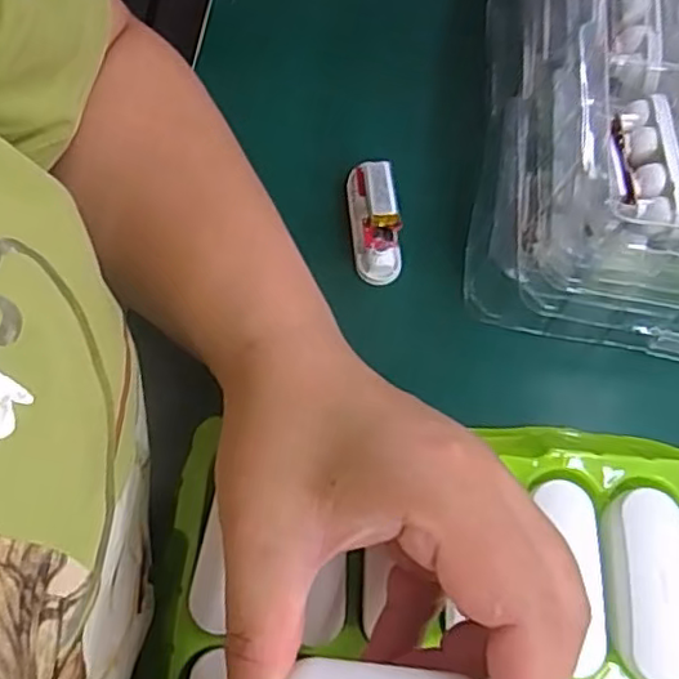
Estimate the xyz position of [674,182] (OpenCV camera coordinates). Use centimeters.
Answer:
(12.8, -6.1, 29.0)

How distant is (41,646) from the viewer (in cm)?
20.6

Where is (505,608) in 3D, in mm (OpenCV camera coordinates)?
(42, 68, 199)

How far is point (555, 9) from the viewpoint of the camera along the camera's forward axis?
0.379m

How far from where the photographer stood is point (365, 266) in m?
0.353

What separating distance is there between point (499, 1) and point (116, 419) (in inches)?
12.38

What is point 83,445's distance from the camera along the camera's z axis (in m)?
0.222

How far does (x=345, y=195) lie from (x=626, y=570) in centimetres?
20.6

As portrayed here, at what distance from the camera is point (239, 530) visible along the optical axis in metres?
0.221

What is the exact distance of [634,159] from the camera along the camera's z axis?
301 millimetres

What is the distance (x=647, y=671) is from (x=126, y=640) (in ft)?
0.593

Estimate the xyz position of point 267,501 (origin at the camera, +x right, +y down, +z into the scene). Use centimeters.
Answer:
(-2.2, 4.6, 22.0)

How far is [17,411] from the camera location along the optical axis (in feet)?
0.666

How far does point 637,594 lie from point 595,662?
28 millimetres

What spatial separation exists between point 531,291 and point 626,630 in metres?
0.132

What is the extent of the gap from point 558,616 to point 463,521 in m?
0.036

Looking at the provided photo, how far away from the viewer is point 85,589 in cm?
22.0

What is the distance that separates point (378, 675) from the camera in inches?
8.65
